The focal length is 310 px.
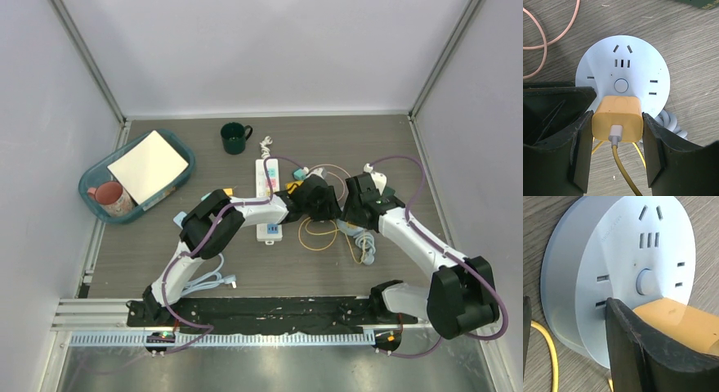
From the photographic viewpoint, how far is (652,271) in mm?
170

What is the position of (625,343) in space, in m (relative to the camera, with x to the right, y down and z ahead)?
(0.001, 0.015, 0.095)

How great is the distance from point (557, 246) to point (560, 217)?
18 mm

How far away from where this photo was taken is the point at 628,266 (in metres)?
0.157

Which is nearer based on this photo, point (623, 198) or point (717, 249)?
point (623, 198)

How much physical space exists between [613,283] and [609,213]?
3.4 cm

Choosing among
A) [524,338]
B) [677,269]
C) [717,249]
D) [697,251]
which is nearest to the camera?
[524,338]

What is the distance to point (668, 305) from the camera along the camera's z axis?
0.168 meters

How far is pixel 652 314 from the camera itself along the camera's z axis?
0.158m

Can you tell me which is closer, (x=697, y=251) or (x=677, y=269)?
(x=677, y=269)

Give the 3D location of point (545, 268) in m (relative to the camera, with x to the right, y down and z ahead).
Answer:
(-0.037, -0.012, 0.150)

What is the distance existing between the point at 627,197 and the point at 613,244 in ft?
0.077

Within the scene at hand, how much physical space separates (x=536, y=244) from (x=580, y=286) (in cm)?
3.2

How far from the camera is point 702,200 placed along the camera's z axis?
27.3 cm

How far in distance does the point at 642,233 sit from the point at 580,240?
37mm

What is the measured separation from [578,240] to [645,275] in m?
0.045

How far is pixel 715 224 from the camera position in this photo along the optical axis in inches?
12.09

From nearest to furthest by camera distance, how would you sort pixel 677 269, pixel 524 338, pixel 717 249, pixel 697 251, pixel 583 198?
pixel 524 338, pixel 583 198, pixel 677 269, pixel 697 251, pixel 717 249

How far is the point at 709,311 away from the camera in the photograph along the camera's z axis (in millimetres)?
355

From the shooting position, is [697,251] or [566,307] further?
[697,251]

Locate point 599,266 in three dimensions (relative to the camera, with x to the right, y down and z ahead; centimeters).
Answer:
(-1.0, -1.3, 14.3)

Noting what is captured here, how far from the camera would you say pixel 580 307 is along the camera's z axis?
0.142 m

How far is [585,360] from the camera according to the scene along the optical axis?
8.01 inches
